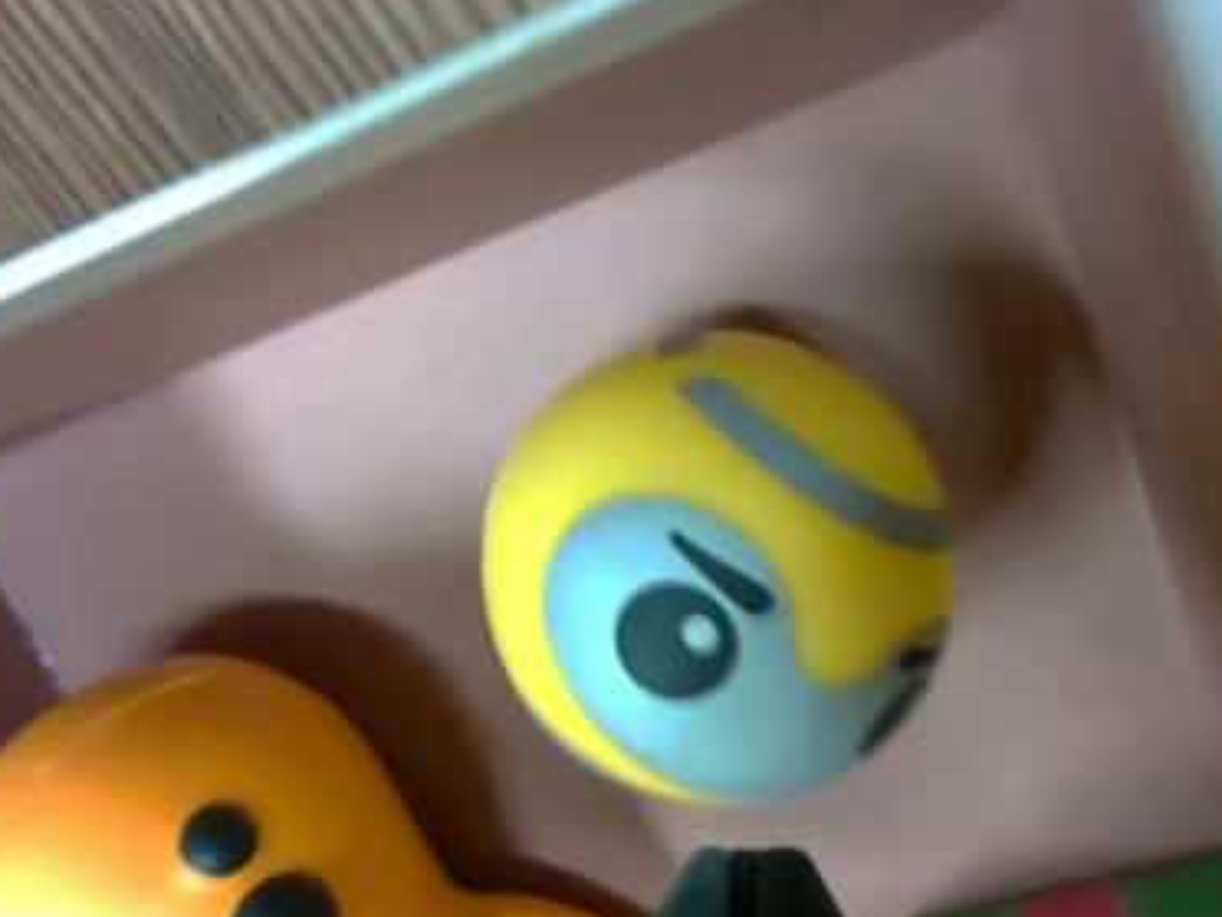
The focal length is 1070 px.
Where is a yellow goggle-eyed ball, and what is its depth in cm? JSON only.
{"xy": [717, 507], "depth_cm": 10.9}
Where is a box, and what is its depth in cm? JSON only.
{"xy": [908, 139], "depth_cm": 14.6}
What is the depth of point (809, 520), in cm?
11.1
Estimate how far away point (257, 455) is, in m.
0.174
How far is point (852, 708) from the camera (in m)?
0.114
